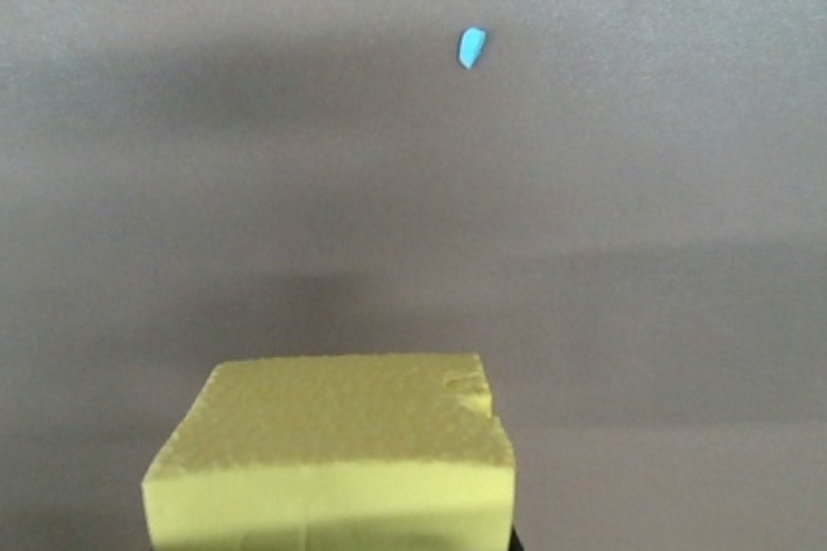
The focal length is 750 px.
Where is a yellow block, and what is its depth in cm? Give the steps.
Location: (329, 493)
Edge pixels: (149, 525), (511, 525)
Size in pixels = 511 − 149 = 362 px
Actual size ≈ 5.6 cm
Distance from the camera = focal length × actual size ÷ size in pixels = 750 × 5.6 ÷ 362 = 11.6 cm
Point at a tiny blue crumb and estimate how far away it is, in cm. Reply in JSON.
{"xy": [472, 39], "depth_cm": 23.7}
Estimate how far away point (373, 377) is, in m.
0.151
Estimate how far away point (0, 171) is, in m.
0.270
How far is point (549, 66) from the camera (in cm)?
23.9
